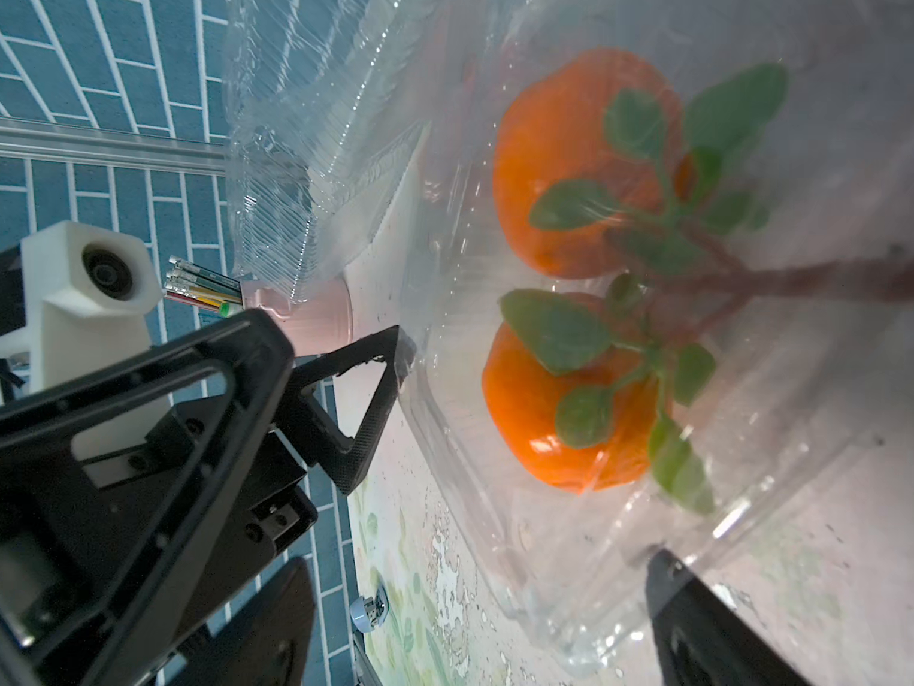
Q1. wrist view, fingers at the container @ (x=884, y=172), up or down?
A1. Up

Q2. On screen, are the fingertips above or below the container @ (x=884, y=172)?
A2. Below

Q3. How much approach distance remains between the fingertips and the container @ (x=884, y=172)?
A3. 44mm

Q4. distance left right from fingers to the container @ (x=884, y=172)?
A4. Right 101mm

